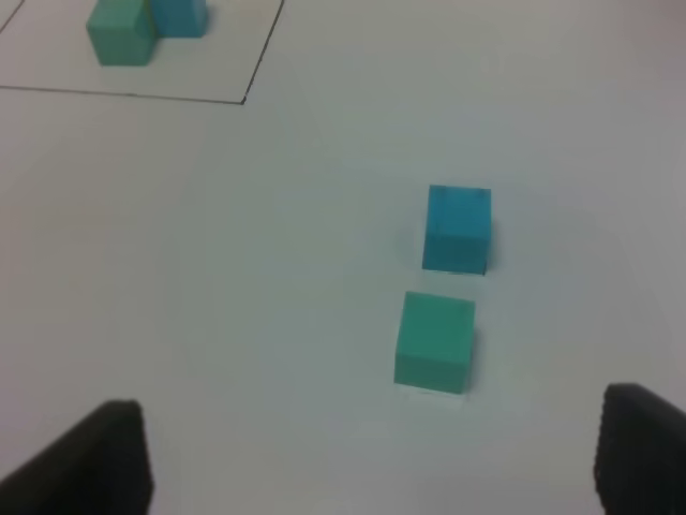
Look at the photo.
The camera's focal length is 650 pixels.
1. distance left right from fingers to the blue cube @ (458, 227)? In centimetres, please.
7.6 to the right
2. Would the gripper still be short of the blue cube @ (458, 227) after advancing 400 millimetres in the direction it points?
no
